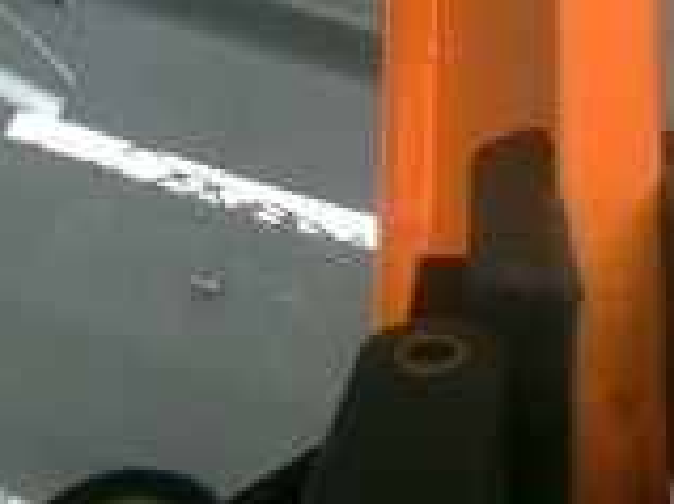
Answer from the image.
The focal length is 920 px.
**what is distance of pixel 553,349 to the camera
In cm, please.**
7.5 cm, roughly.

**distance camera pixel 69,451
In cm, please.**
Its depth is about 24.8 cm.

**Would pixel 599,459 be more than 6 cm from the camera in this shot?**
yes

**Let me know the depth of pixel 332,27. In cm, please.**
I'd estimate 26.0 cm.

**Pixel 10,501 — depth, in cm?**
Estimated at 24.8 cm.

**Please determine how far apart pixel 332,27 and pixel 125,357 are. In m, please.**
Approximately 0.103 m.

